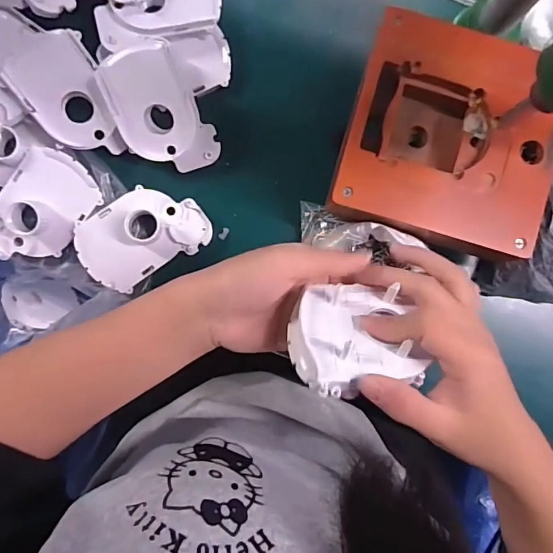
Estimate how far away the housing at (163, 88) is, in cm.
36.0
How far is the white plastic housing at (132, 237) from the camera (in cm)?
37.4
